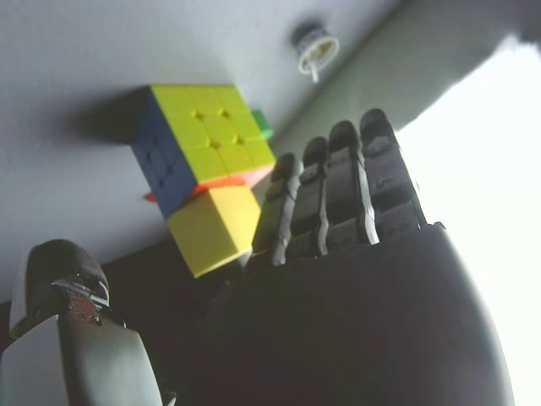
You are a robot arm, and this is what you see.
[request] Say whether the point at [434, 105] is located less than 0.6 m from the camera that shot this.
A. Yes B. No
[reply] A
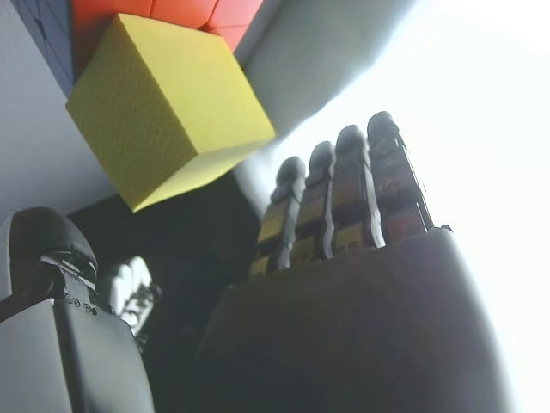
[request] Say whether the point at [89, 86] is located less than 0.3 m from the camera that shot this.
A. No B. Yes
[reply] B
